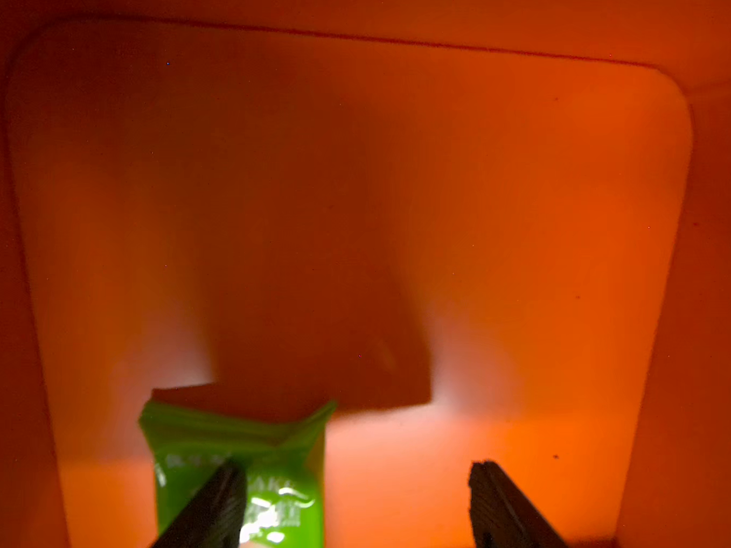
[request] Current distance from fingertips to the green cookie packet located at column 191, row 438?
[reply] 4.6 centimetres
